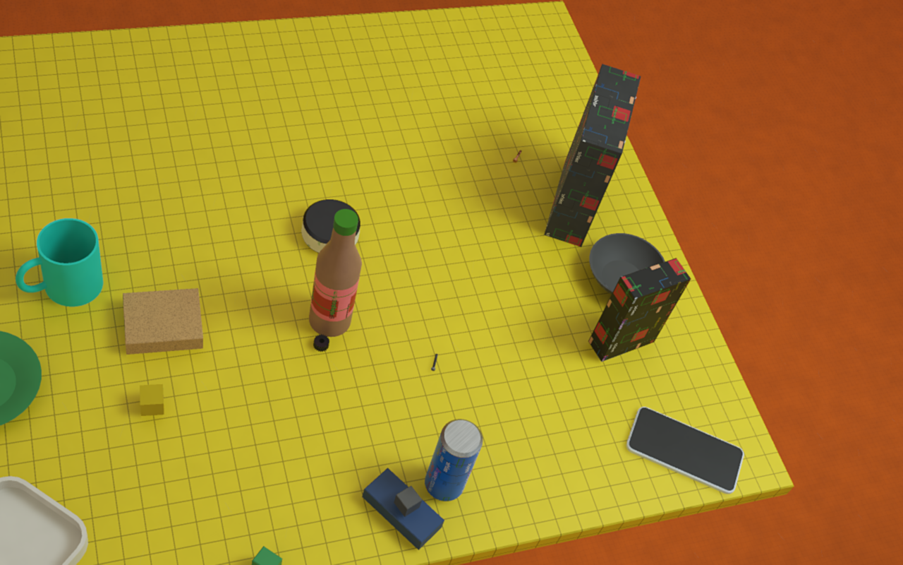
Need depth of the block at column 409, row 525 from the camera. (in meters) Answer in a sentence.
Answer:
The depth is 1.46 metres.
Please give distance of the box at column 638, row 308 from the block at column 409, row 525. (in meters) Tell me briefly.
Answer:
Close to 0.43 metres.
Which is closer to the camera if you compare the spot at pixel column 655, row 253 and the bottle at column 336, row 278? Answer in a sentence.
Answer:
The bottle at column 336, row 278 is closer.
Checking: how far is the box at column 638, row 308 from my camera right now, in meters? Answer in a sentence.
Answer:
I'd say 1.59 metres.
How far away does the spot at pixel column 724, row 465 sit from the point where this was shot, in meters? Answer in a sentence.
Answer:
The spot at pixel column 724, row 465 sits about 1.61 metres away.
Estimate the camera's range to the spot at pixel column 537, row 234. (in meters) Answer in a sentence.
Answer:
The spot at pixel column 537, row 234 sits about 1.81 metres away.
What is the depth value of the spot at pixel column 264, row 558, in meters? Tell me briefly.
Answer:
Looks like 1.40 metres.
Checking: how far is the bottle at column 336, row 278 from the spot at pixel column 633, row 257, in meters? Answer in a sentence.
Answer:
My estimate is 0.52 metres.
